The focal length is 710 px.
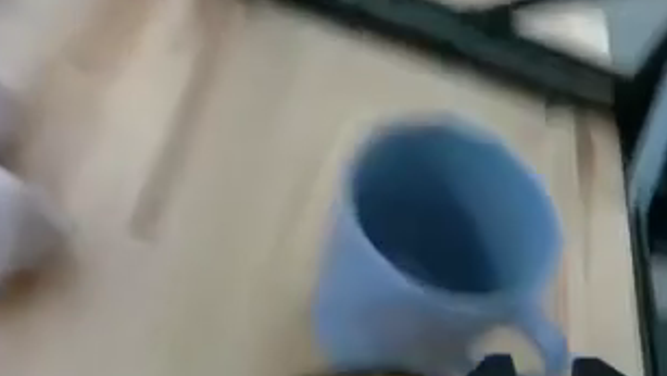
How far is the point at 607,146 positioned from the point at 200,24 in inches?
15.71

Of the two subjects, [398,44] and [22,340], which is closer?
[22,340]

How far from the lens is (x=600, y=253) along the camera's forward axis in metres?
0.601

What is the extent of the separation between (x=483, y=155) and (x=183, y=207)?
0.288 metres

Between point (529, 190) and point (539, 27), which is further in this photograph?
point (539, 27)

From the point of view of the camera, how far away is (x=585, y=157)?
674 millimetres

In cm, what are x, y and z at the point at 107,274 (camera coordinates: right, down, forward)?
(-14.1, 5.7, 48.6)

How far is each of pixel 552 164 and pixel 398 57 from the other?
17.9 cm

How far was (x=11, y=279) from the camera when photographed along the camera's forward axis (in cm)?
46.9

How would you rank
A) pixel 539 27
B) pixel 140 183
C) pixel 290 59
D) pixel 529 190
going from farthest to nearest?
pixel 539 27 > pixel 290 59 > pixel 140 183 > pixel 529 190

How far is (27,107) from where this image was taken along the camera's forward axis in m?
0.549

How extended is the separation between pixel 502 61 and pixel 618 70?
0.139 metres

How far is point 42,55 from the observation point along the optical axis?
581 millimetres

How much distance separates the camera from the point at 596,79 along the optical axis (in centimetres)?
73.7

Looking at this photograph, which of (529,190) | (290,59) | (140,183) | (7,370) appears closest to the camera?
(529,190)

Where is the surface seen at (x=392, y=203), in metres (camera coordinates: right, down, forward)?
(0.027, 0.007, 0.319)

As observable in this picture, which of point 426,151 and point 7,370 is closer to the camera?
point 426,151

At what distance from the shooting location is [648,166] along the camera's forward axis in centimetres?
65.9

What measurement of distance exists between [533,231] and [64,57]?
0.425 m

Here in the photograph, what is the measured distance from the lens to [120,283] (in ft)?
1.590

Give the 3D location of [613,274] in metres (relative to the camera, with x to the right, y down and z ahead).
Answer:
(0.248, 0.076, 0.590)

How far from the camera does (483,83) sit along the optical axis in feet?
2.290

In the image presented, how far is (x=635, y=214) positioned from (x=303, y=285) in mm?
340
